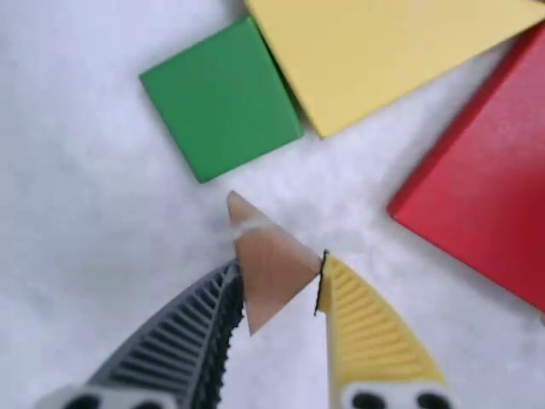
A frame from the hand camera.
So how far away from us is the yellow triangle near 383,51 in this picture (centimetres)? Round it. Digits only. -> 11
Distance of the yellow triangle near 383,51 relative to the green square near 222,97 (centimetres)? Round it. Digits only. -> 5
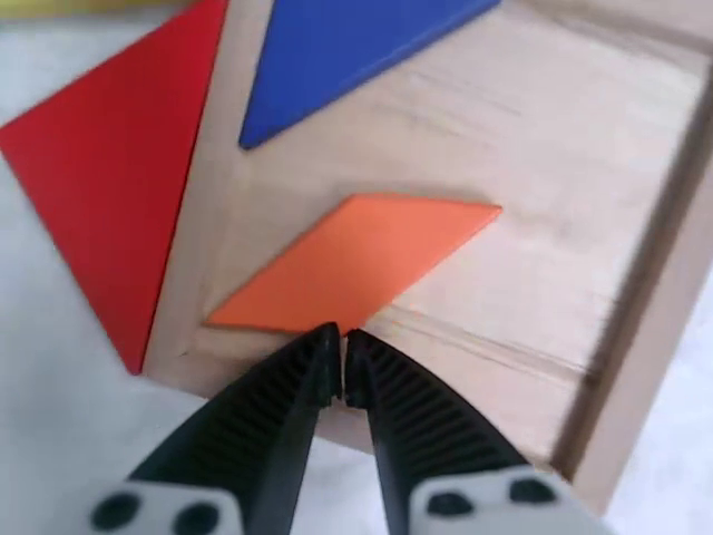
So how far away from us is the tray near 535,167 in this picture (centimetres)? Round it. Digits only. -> 12
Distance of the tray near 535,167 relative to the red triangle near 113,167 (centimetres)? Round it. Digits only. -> 10
